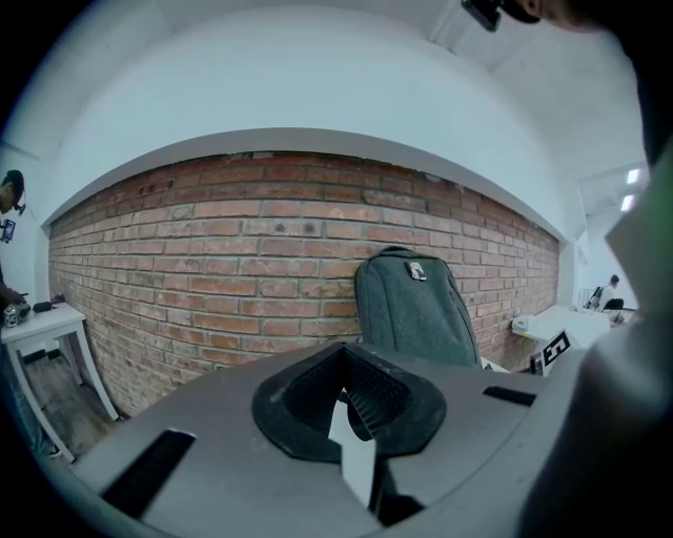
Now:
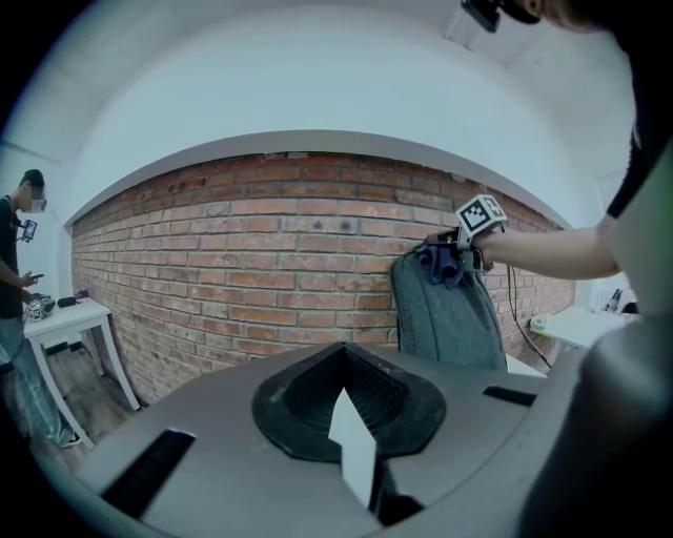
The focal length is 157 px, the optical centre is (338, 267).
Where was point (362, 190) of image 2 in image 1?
[327, 191]
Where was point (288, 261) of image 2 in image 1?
[249, 266]
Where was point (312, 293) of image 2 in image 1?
[275, 300]
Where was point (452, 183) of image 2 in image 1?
[426, 183]
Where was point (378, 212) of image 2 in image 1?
[344, 214]
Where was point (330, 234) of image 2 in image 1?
[293, 237]
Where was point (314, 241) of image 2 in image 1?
[276, 244]
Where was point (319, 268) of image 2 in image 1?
[281, 273]
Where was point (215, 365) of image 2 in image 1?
[183, 373]
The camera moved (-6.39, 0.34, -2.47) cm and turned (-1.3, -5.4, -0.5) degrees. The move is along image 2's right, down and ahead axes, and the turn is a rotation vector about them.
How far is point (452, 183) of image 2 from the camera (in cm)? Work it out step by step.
Match in image 1: (426, 183)
Lens distortion: too large to triangulate
Estimated depth ≈ 48.9 cm
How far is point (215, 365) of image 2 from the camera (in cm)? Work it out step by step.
Match in image 1: (183, 373)
Lens distortion: too large to triangulate
Estimated depth ≈ 46.4 cm
